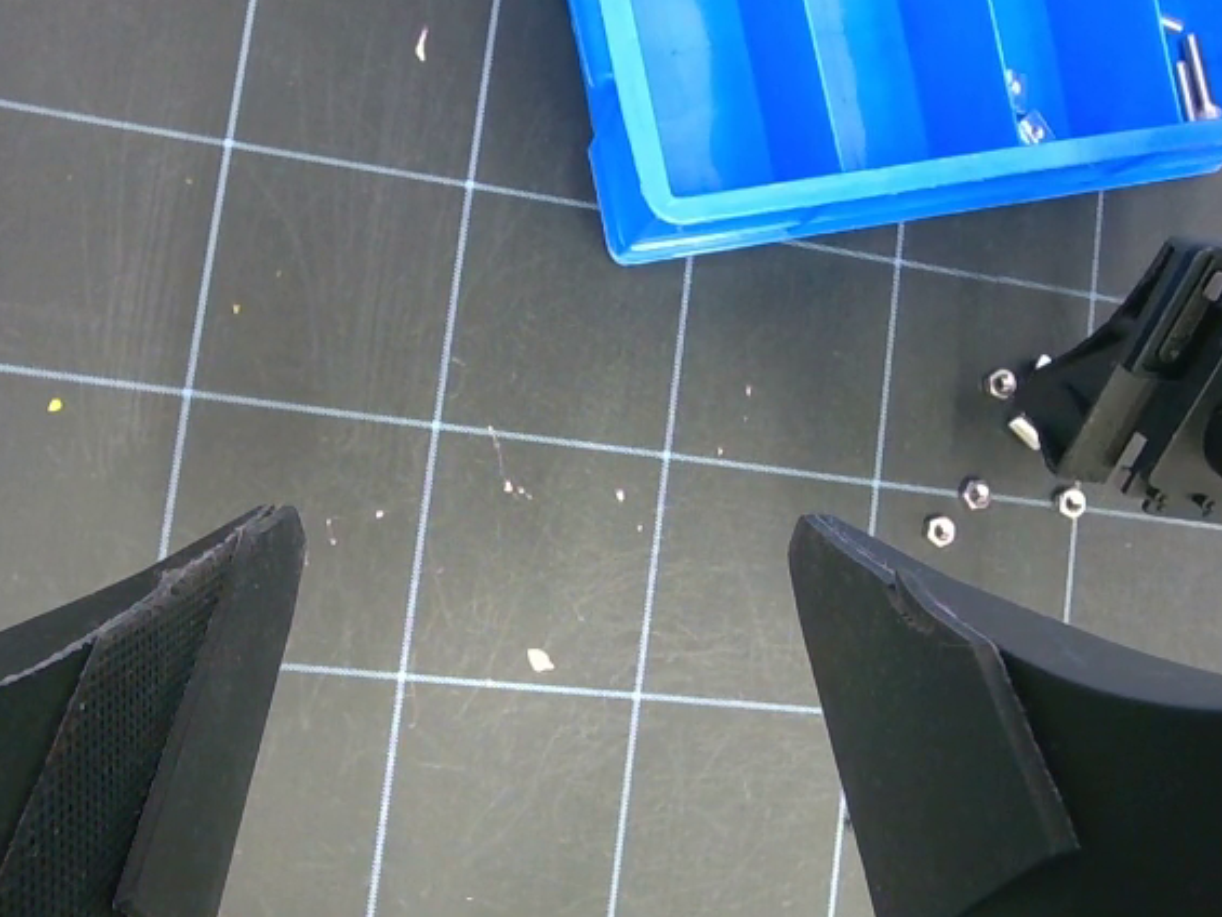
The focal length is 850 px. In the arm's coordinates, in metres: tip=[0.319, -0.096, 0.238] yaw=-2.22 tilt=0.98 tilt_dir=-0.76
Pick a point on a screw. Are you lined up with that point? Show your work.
Screw: pixel (974, 489)
Going straight down, the gripper lands at: (465, 518)
Offset right in the image ≈ 0.245 m
Offset up in the image ≈ 0.011 m
Image right, in the arm's axes = (cos(yaw), sin(yaw)) = (cos(-2.22), sin(-2.22)) = (-0.605, -0.797)
Image up, in the arm's axes = (-sin(yaw), cos(yaw)) = (0.797, -0.605)
Move = offset right × image right + offset up × image up = 0.245 × (-0.605, -0.797) + 0.011 × (0.797, -0.605) = (-0.139, -0.202) m
New position = tip + move = (0.319, -0.096) + (-0.139, -0.202) = (0.180, -0.298) m
Length of the move = √((-0.139)² + (-0.202)²) = 0.245 m
Lined up (within 0.02 m)? 0.245 ≥ 0.02, so no
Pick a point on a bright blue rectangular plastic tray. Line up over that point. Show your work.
Bright blue rectangular plastic tray: pixel (794, 65)
Going straight down, the gripper lands at: (465, 518)
Offset right in the image ≈ 0.135 m
Offset up in the image ≈ 0.191 m
Image right, in the arm's axes = (cos(yaw), sin(yaw)) = (cos(-2.22), sin(-2.22)) = (-0.605, -0.797)
Image up, in the arm's axes = (-sin(yaw), cos(yaw)) = (0.797, -0.605)
Move = offset right × image right + offset up × image up = 0.135 × (-0.605, -0.797) + 0.191 × (0.797, -0.605) = (0.071, -0.223) m
New position = tip + move = (0.319, -0.096) + (0.071, -0.223) = (0.390, -0.319) m
Length of the move = √(0.071² + (-0.223)²) = 0.234 m
Lined up before the move (within 0.02 m)? 0.234 ≥ 0.02, so no
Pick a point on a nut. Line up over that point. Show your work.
Nut: pixel (939, 530)
Going straight down, the gripper lands at: (465, 518)
Offset right in the image ≈ 0.227 m
Offset up in the image ≈ -0.008 m
Image right, in the arm's axes = (cos(yaw), sin(yaw)) = (cos(-2.22), sin(-2.22)) = (-0.605, -0.797)
Image up, in the arm's axes = (-sin(yaw), cos(yaw)) = (0.797, -0.605)
Move = offset right × image right + offset up × image up = 0.227 × (-0.605, -0.797) + (-0.008) × (0.797, -0.605) = (-0.144, -0.176) m
New position = tip + move = (0.319, -0.096) + (-0.144, -0.176) = (0.175, -0.272) m
Length of the move = √((-0.144)² + (-0.176)²) = 0.227 m
Lined up before the move (within 0.02 m)? 0.227 ≥ 0.02, so no
